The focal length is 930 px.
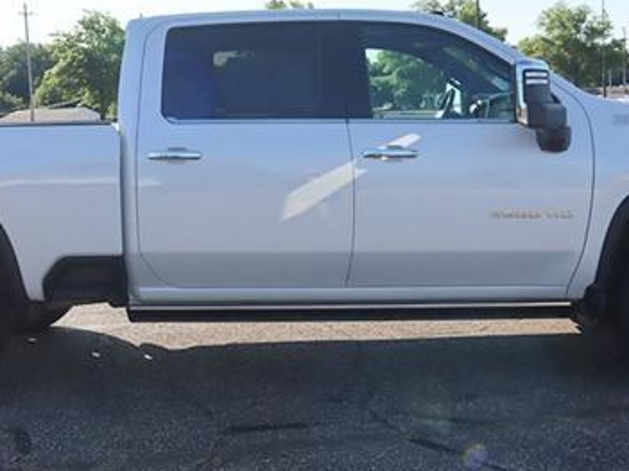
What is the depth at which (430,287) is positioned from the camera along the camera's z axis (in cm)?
500

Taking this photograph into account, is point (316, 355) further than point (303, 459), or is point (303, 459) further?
point (316, 355)

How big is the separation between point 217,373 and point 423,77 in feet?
6.93

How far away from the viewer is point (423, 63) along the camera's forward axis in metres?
5.08

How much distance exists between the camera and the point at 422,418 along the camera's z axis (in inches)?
186

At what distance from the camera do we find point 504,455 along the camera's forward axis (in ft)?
13.9

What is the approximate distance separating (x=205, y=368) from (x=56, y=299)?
113 centimetres

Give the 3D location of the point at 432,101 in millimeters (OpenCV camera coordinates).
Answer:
(641, -731, 5058)

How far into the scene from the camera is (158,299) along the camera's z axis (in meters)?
4.99

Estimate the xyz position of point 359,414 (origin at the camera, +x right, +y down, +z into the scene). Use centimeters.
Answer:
(23, 92, 479)

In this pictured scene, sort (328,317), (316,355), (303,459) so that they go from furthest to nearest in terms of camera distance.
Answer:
(316,355) > (328,317) > (303,459)

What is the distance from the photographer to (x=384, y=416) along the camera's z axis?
4755mm

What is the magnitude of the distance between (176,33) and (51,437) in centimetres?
223

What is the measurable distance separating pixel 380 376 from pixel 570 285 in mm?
1205

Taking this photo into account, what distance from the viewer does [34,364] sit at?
230 inches

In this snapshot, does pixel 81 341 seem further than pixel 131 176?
Yes

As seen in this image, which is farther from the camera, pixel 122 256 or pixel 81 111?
pixel 81 111

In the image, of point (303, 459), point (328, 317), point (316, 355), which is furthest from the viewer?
point (316, 355)

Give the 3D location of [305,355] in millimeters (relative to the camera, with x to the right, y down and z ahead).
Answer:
(-59, 766, 5943)

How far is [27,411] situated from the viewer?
4934mm

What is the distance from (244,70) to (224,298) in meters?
1.23

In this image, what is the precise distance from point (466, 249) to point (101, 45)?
48.0 m

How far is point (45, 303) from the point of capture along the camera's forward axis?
16.4 feet
